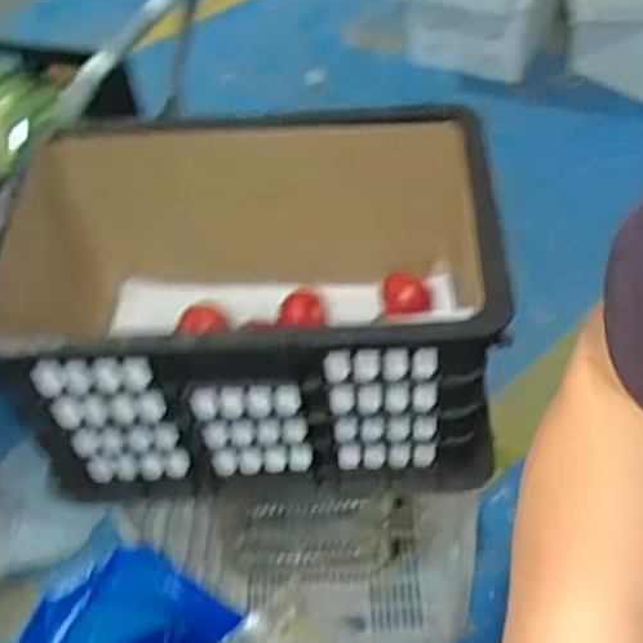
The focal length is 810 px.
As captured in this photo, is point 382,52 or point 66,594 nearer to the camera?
point 66,594

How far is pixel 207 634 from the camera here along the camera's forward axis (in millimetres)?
699

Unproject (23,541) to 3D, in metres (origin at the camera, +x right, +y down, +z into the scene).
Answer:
(-0.511, 0.380, 1.411)

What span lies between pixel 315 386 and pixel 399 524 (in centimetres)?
75.9

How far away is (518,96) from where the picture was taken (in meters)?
2.282

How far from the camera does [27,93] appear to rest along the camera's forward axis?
1.392 m

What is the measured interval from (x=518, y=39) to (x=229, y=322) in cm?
155.8

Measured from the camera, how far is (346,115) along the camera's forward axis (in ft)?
2.786

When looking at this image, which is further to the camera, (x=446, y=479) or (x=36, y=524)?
(x=36, y=524)

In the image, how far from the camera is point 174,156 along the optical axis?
88.8 centimetres

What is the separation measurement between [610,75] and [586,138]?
28.9 cm

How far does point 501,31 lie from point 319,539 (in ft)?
4.826

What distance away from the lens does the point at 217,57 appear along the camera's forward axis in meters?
2.263

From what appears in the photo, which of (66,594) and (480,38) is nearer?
(66,594)

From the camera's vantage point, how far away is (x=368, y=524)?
1.345m

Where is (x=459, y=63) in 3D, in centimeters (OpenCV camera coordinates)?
(38.2, -71.2, 224.9)

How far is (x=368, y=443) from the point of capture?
2.626 ft

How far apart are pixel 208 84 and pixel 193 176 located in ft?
4.788

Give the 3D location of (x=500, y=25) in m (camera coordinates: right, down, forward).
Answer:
(0.471, -0.777, 2.131)

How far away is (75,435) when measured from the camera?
2.572ft

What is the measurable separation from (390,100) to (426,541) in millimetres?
1441

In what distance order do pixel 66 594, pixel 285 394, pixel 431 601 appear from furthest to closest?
pixel 431 601 → pixel 285 394 → pixel 66 594

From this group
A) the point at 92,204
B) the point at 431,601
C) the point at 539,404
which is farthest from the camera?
the point at 539,404
